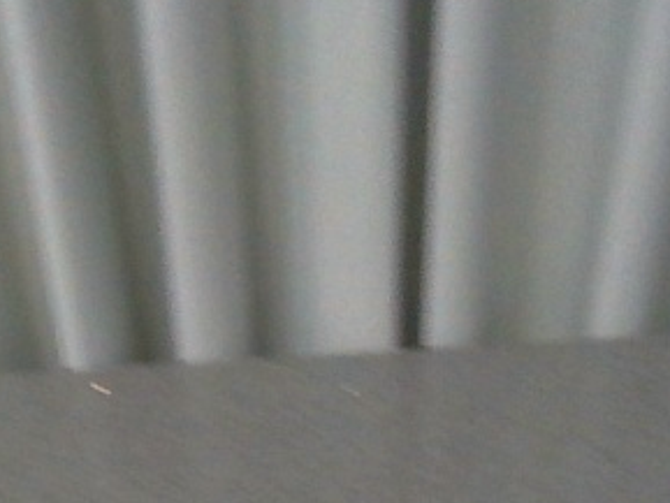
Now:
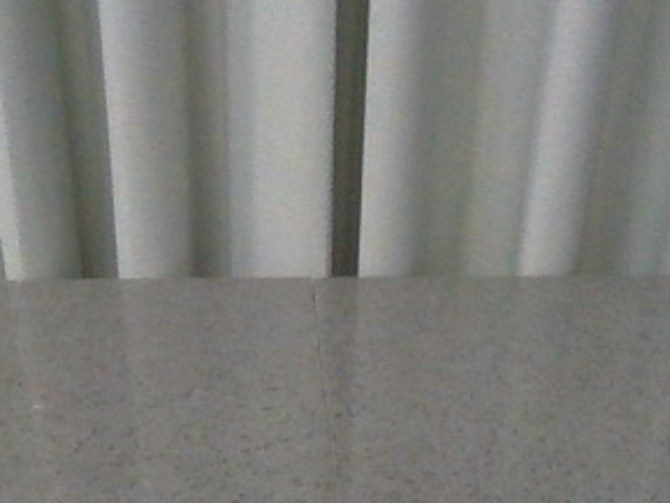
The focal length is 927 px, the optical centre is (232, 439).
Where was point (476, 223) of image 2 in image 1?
[544, 281]
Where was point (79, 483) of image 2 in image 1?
out of view
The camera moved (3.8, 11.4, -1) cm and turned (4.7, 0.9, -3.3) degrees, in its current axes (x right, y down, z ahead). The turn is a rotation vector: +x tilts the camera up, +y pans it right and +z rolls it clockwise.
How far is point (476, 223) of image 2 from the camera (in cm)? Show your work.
Same point in image 1: (544, 281)
Lens distortion: small
Corrected for the turn = (544, 281) rotated by (-4.7, -0.9, 3.3) degrees = (531, 376)
Shift in y = 376 - 223 = 153 px
Pixels from centre = 376 - 439 = -63 px
Depth = (focal length × move down - pixels from centre × move ahead) / shift = (927 × 11.4 - (-63) × (-1)) / 153 = (10567.8 - 63) / 153 = 10504.8 / 153 = 68.7 cm
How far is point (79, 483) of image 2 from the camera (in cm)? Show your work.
Same point in image 1: out of view, so can't triangulate
Depth by eye ≈ 44.1 cm
